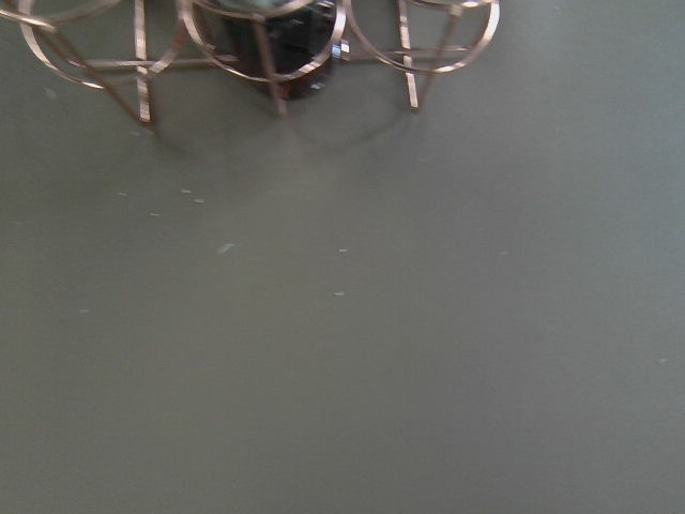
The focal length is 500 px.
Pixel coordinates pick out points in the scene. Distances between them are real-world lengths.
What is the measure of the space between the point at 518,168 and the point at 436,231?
6.9cm

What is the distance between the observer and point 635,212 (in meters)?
0.323

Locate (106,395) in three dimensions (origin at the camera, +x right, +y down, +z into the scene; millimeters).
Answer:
(-134, 77, 283)

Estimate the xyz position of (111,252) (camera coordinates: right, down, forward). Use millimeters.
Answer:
(-136, -5, 292)

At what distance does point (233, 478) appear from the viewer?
0.922ft

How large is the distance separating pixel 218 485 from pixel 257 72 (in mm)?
240

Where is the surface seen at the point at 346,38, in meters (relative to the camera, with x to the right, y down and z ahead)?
(0.002, -0.145, 0.325)

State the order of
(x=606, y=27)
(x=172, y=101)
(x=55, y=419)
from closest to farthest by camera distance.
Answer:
1. (x=55, y=419)
2. (x=172, y=101)
3. (x=606, y=27)

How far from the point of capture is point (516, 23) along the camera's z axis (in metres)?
0.336

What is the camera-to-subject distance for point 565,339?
308 millimetres

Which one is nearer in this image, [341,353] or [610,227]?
[341,353]

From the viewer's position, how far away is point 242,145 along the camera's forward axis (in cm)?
30.7

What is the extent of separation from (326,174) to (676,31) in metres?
0.269

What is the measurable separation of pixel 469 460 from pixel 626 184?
204mm

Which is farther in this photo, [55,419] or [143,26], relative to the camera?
[143,26]

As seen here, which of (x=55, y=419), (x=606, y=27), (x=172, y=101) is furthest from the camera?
(x=606, y=27)

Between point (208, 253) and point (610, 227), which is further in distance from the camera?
point (610, 227)

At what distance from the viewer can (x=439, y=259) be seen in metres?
0.307

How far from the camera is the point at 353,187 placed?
308 millimetres

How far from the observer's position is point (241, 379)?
0.946 ft

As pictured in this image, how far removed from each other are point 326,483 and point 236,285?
126 mm

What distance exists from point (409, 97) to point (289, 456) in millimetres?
231

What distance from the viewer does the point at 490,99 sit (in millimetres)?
324
